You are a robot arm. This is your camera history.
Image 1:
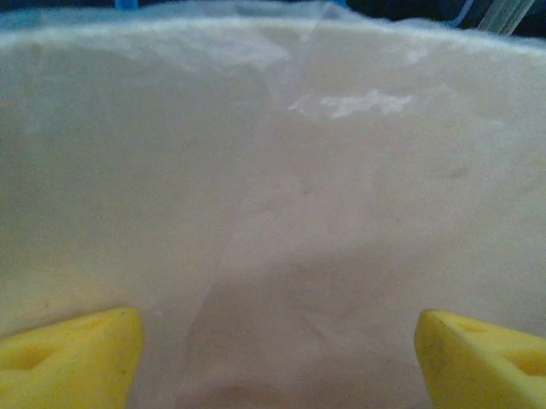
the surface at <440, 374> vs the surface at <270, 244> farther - The surface at <270, 244>
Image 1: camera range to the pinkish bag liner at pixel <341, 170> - 9 cm
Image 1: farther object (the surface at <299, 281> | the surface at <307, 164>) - The surface at <299, 281>
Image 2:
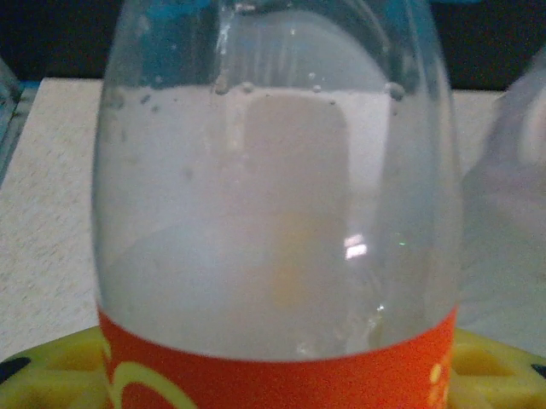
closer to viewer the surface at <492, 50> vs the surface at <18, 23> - The surface at <18, 23>
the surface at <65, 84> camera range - 48 cm
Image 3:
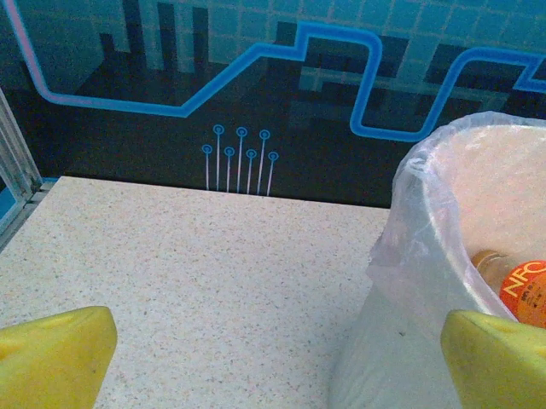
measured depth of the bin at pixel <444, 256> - 15 cm
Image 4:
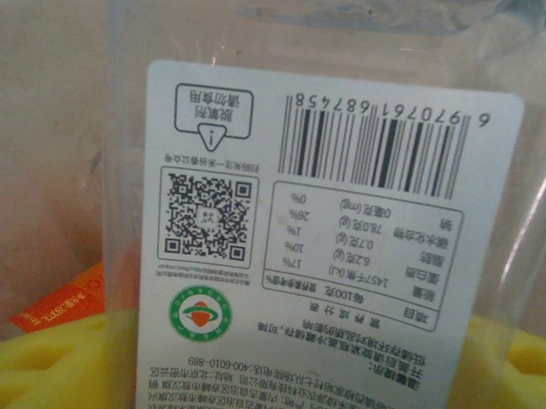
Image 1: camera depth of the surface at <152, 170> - 7 cm
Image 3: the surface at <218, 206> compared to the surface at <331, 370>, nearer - The surface at <331, 370>
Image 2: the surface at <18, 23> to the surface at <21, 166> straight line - 18 cm
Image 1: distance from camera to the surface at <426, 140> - 9 cm
